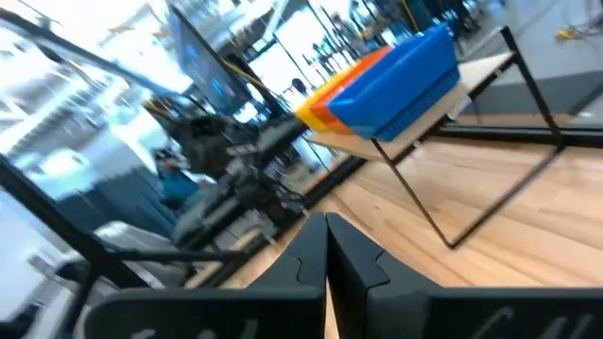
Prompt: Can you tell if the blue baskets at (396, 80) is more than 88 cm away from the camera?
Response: nope

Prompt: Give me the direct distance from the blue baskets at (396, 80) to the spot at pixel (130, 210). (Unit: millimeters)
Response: approximately 4373 mm

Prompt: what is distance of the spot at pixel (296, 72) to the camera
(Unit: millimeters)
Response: approximately 4263 mm

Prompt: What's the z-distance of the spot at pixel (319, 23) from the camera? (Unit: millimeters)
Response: approximately 4127 mm

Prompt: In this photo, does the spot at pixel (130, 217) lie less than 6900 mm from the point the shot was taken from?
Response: yep

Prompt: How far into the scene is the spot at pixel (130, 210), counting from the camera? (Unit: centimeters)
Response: approximately 400.6 cm

